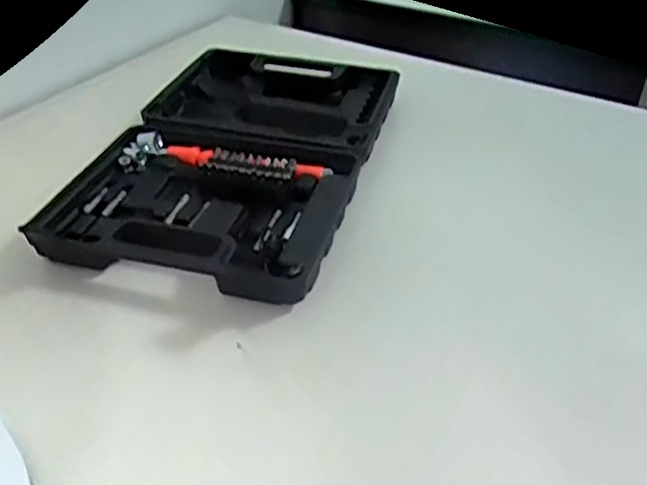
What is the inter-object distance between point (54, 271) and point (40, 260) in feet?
0.049

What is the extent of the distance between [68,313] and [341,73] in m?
0.373

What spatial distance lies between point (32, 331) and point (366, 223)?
0.393 meters

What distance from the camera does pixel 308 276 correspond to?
418 millimetres

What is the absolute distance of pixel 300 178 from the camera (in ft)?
1.691

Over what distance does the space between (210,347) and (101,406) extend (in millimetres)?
72

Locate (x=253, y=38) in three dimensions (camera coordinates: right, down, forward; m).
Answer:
(-0.087, -0.256, 0.814)

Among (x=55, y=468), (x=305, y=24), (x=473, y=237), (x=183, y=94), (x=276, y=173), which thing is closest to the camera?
(x=55, y=468)

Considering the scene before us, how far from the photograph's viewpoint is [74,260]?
0.465m

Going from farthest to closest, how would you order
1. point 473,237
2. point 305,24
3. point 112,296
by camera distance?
1. point 305,24
2. point 473,237
3. point 112,296

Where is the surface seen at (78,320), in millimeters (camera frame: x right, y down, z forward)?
(-164, 52, 432)

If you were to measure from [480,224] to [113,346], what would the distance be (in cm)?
30.9

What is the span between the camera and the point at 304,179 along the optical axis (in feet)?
1.686

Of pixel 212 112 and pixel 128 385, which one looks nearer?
pixel 128 385

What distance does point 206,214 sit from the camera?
496mm

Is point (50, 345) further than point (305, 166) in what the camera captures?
No

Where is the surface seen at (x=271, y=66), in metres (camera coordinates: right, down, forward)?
(-0.055, -0.187, 0.687)

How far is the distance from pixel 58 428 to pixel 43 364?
5.2 centimetres

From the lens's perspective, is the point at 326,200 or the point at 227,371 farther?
the point at 326,200

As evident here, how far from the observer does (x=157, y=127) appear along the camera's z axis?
0.578 meters

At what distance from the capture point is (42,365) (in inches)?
15.92

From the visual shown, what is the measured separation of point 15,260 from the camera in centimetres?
46.7

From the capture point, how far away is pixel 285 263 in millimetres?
421
